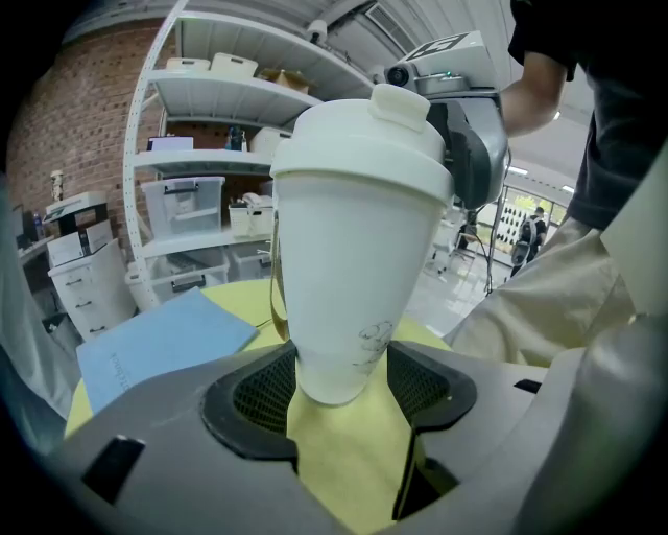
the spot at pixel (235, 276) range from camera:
81.8 centimeters.
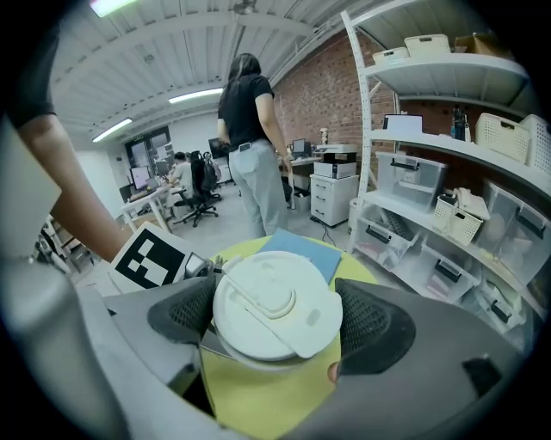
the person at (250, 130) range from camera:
71.2 centimeters.
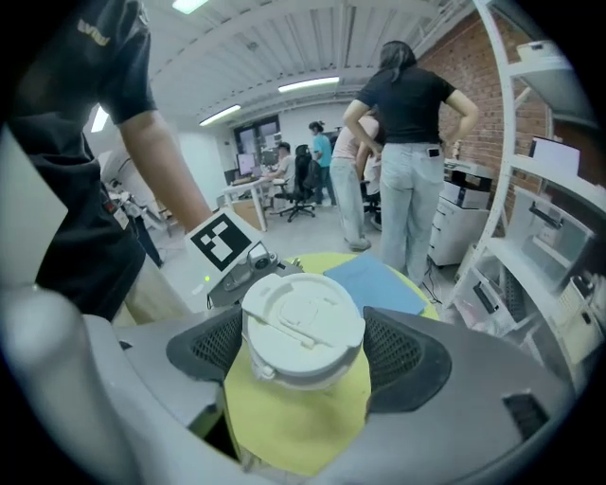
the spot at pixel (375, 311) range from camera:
7.3 centimeters.
